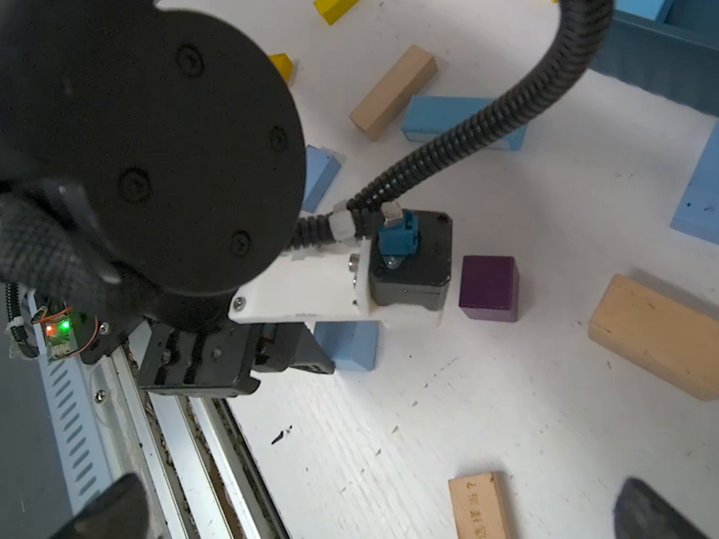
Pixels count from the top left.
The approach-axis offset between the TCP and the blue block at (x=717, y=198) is 16 centimetres.
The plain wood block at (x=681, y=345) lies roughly 18 centimetres from the fingertips.
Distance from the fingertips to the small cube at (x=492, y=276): 17 centimetres.
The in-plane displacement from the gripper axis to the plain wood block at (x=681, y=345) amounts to 14 centimetres to the right and 4 centimetres down.
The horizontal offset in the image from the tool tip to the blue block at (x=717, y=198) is 18 centimetres to the right.
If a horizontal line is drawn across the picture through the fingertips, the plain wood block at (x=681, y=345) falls above it.
